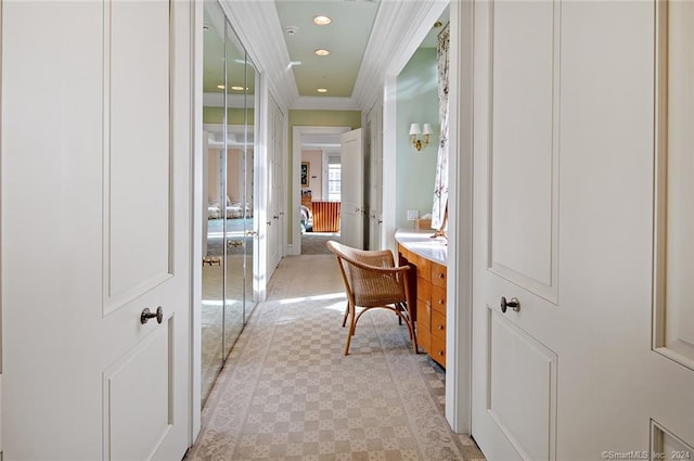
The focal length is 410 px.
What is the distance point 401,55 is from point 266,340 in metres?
2.82

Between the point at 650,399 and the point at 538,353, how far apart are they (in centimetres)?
47

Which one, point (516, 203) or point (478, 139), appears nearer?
point (516, 203)

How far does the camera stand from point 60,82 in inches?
32.3

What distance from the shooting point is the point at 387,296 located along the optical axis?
9.82ft

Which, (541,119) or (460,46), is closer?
(541,119)

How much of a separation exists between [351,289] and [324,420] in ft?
3.60

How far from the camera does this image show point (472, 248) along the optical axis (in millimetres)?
1842

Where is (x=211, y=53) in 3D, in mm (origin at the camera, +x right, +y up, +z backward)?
(-788, 1032, -2410)

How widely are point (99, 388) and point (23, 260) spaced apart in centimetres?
44

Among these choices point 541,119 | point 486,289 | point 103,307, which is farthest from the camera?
point 486,289

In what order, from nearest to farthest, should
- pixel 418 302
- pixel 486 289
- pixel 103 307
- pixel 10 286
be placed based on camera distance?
pixel 10 286
pixel 103 307
pixel 486 289
pixel 418 302

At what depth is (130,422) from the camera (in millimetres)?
1190

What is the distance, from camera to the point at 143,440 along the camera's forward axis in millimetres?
1290

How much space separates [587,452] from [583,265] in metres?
0.47

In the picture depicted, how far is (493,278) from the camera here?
63.7 inches

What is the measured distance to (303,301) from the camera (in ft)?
14.4

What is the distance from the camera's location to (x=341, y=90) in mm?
6484

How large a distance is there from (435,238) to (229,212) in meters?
1.73

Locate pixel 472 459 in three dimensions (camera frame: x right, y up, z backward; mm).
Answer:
(524, -957, -1728)

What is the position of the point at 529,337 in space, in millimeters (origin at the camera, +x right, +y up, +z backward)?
(592, -348, -1338)

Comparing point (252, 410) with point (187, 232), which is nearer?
point (187, 232)

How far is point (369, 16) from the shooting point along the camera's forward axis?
3732 millimetres
